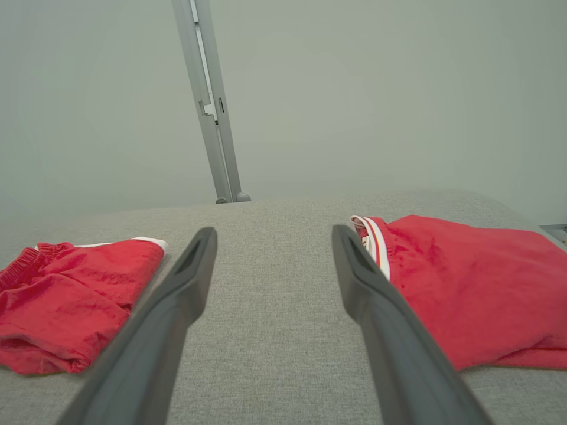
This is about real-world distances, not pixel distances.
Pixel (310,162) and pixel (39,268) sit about 62 cm from each other.
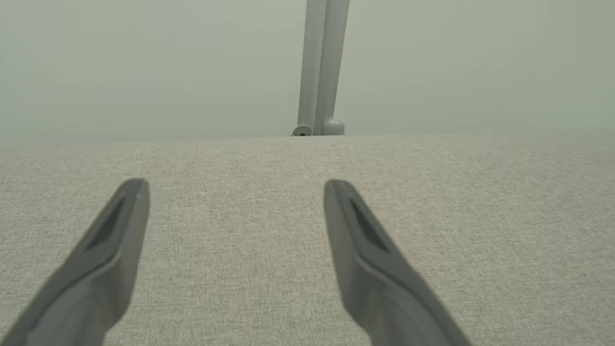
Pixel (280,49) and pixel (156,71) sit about 21 cm from each other.
